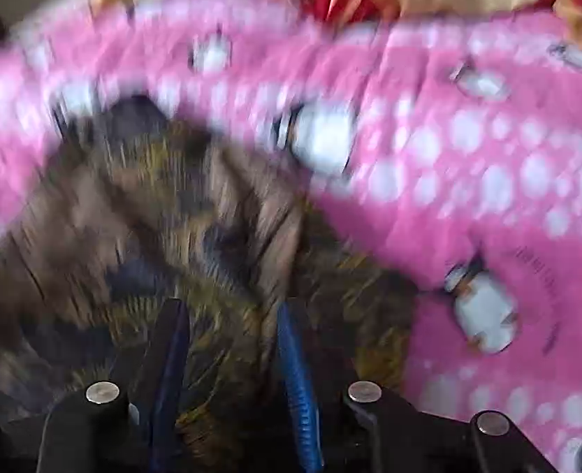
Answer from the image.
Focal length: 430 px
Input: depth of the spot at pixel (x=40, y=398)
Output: 0.159 meters
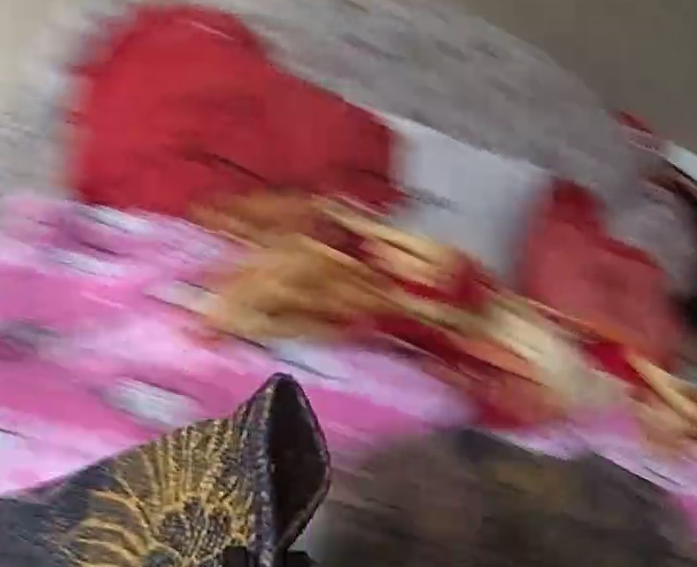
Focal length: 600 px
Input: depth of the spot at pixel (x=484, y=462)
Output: 0.388 meters
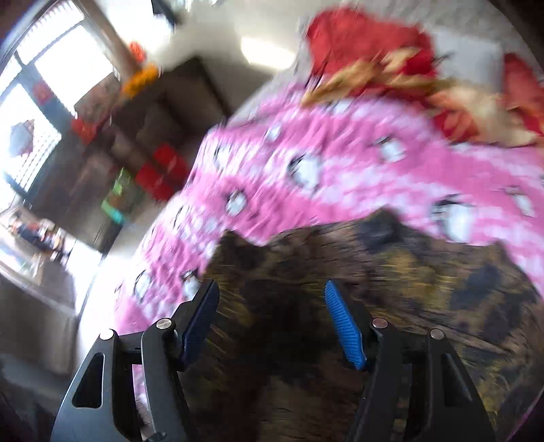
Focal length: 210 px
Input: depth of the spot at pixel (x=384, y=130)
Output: 0.227 meters
